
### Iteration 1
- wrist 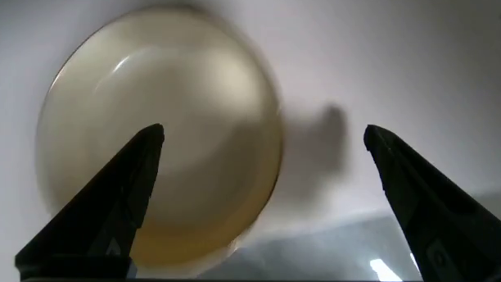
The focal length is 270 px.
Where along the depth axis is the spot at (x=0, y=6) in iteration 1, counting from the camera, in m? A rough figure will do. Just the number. 0.23

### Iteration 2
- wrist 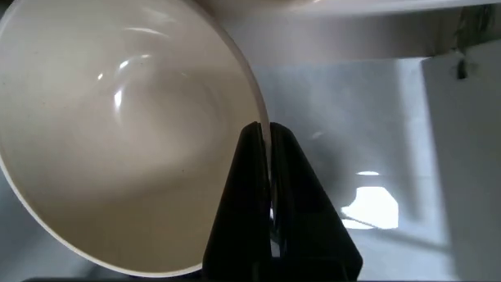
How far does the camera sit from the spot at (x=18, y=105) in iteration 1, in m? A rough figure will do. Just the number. 0.20

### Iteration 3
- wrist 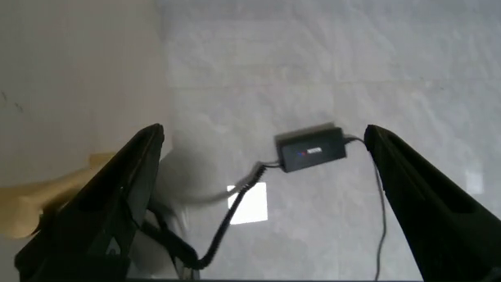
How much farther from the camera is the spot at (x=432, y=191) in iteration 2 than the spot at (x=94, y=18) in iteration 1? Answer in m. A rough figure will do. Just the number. 0.39
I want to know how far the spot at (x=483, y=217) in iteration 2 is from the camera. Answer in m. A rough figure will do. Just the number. 0.33
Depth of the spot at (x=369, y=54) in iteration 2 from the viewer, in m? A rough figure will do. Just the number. 0.45
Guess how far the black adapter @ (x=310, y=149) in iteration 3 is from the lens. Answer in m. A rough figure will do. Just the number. 0.79
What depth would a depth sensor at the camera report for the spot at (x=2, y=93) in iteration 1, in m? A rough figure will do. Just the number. 0.21
